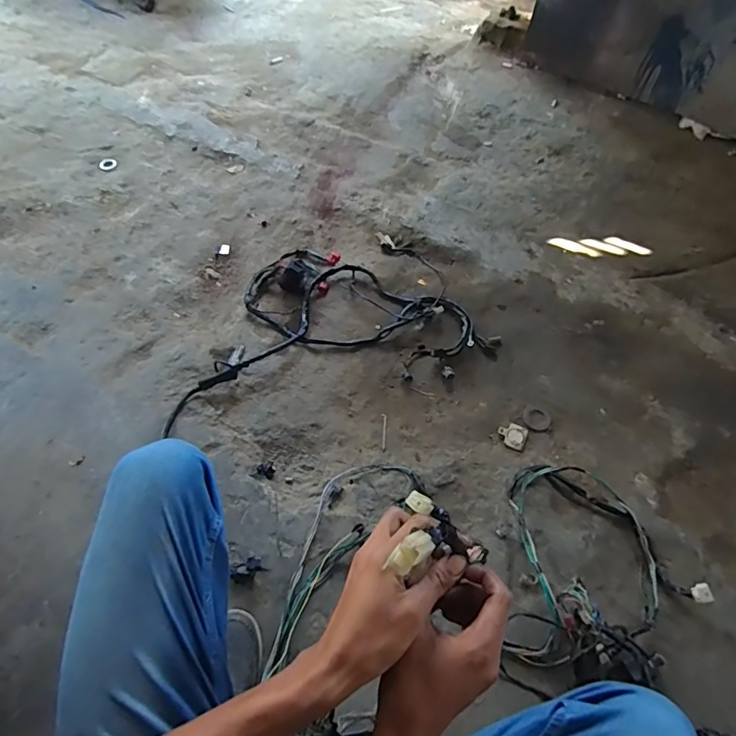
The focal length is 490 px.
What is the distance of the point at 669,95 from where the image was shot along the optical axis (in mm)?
1455

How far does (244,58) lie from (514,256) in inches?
48.08

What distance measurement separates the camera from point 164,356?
1019 mm

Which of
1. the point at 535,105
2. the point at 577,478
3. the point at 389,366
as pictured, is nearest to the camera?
the point at 577,478

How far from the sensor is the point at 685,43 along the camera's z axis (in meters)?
1.355

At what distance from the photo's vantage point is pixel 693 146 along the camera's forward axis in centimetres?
144.6

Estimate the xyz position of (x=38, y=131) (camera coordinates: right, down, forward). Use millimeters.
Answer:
(-983, -706, 1443)

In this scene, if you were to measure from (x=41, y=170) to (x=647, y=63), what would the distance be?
1.750 meters

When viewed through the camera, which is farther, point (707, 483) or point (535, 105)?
point (535, 105)

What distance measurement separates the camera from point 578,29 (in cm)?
147.0

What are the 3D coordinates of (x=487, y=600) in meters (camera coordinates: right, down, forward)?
(0.101, 0.197, 0.414)

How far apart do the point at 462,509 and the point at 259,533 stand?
0.357 metres

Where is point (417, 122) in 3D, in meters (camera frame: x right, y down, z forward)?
(0.156, -0.770, 1.525)

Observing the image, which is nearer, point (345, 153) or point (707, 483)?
point (707, 483)

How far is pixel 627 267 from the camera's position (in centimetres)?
118.6

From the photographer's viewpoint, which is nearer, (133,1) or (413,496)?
(413,496)

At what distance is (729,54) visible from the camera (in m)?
1.309

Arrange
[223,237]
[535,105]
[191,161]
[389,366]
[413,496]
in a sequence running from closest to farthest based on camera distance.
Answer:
[413,496], [389,366], [223,237], [191,161], [535,105]

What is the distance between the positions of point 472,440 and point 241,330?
0.549 metres

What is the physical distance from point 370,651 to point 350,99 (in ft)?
5.397

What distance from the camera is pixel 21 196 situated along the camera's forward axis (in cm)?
125.8

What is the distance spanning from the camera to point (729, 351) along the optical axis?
1086mm

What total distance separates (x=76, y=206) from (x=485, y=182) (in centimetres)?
108.6
